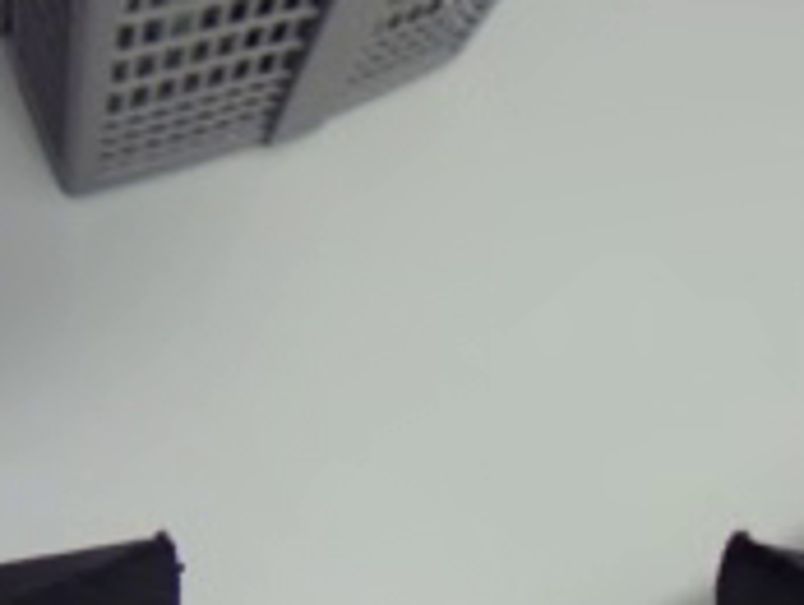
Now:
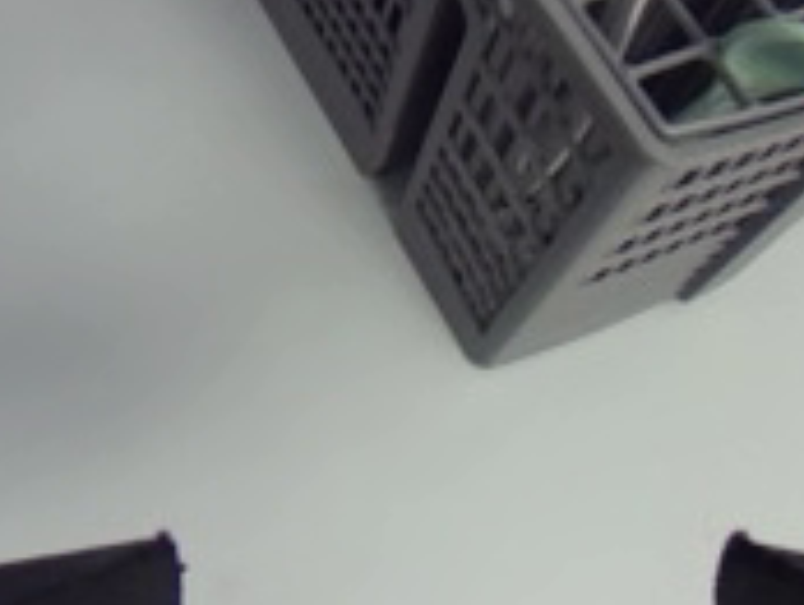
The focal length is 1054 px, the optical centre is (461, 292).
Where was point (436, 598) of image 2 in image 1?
[17, 401]
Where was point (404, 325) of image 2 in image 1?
[17, 165]
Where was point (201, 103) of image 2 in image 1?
out of view
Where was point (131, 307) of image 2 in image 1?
out of view
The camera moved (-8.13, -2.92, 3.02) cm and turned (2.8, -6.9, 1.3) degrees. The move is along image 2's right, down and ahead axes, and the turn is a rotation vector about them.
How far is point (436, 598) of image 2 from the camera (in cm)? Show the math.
Same point in image 1: (17, 401)
Lens distortion: too large to triangulate
Depth by eye: about 25.0 cm
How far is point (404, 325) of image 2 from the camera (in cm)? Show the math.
Same point in image 1: (17, 165)
Lens distortion: too large to triangulate
Depth by eye: about 27.7 cm
